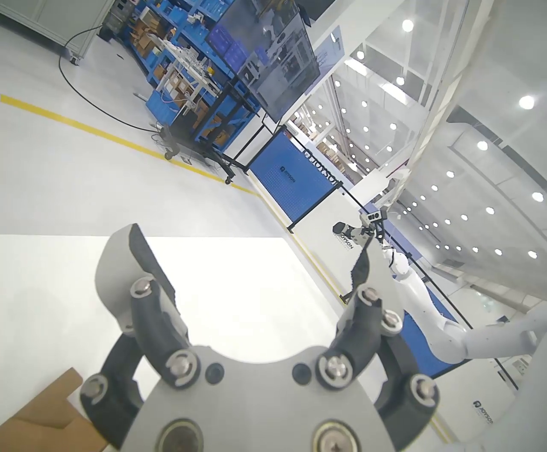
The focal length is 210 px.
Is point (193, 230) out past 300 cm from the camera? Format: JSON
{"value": false}
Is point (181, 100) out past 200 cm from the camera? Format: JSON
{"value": true}
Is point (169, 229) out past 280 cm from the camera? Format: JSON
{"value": false}
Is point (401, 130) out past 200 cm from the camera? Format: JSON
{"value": true}
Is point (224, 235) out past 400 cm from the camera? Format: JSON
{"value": false}
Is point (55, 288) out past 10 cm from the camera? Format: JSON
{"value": true}
